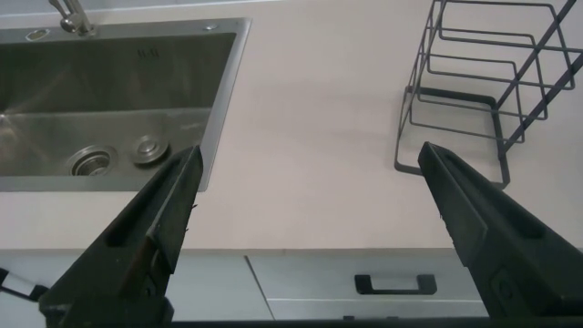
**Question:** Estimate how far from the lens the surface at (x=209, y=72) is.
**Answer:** It's roughly 0.598 m from the lens.

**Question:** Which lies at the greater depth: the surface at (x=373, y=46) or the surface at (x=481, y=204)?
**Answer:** That would be the surface at (x=373, y=46).

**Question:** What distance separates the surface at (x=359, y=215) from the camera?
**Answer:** The surface at (x=359, y=215) sits about 0.310 m away.

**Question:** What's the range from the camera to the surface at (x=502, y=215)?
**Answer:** Somewhere near 0.089 m.

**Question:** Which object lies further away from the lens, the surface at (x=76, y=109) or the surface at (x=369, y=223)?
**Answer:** Probably the surface at (x=76, y=109).

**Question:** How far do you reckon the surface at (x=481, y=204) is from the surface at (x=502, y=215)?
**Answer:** Estimated: 0.006 m.

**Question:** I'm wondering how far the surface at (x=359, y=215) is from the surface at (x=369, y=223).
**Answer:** It's about 0.013 m.

